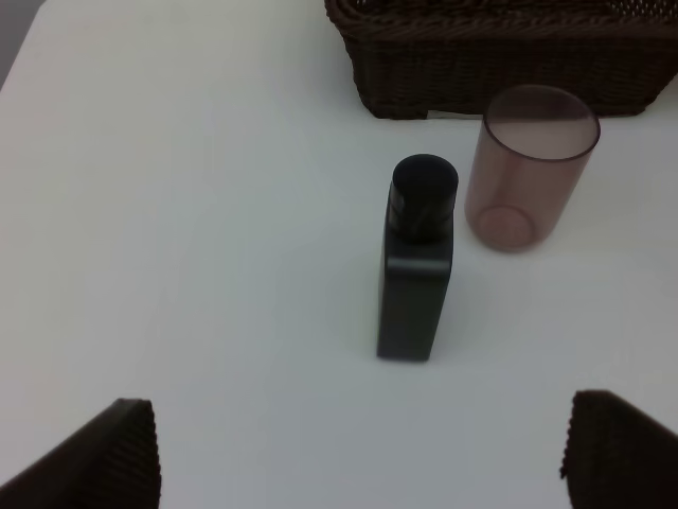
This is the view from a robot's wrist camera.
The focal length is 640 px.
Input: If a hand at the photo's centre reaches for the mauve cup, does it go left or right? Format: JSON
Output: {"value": "right"}
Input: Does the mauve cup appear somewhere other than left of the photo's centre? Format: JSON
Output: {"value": "yes"}
